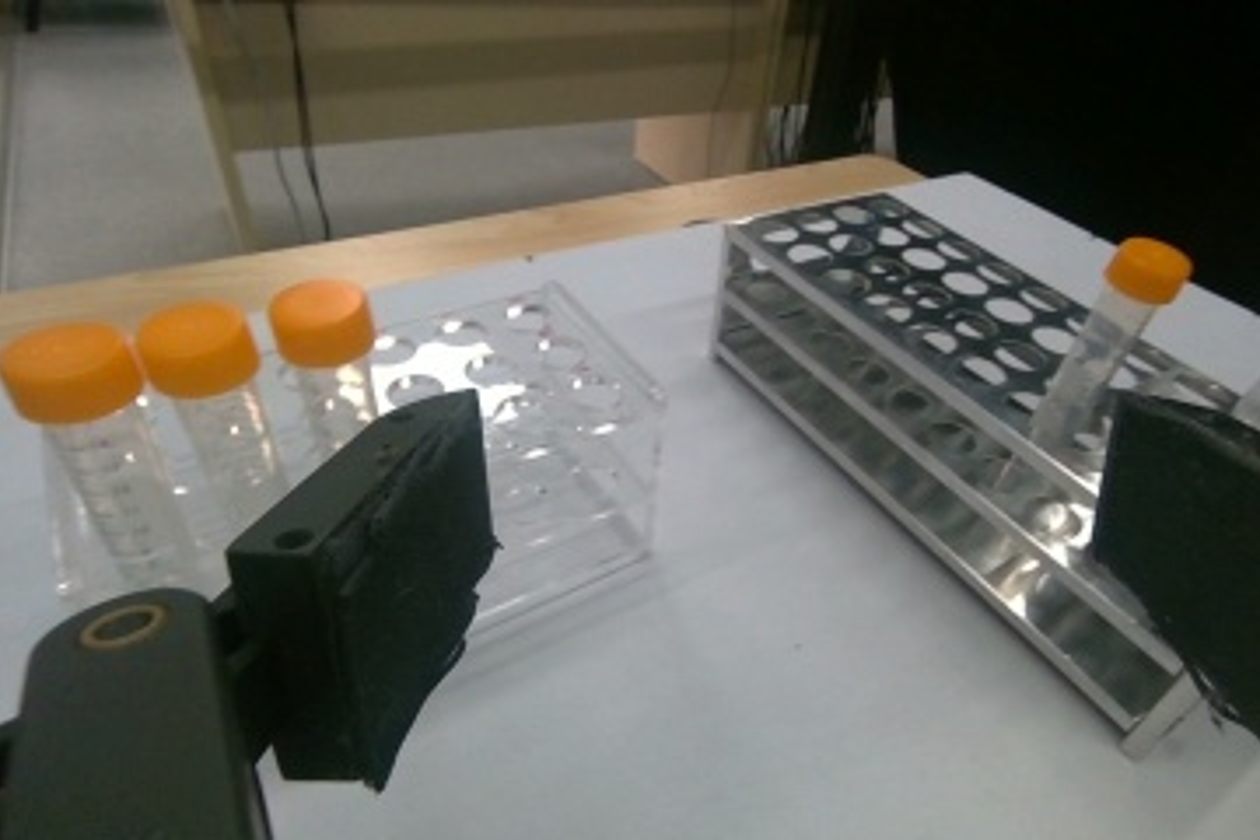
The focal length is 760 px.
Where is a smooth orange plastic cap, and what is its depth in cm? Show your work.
Location: (68, 369)
Endpoints: (49, 332), (93, 419)
Size in pixels = √((93 − 49)² + (419 − 332)²) = 97 px
True size ≈ 2.0 cm
Distance from the camera = focal length × true size ÷ size in pixels = 760 × 2.0 ÷ 97 = 15.7 cm
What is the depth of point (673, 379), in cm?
36.7
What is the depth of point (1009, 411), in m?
0.251
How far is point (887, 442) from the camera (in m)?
0.309
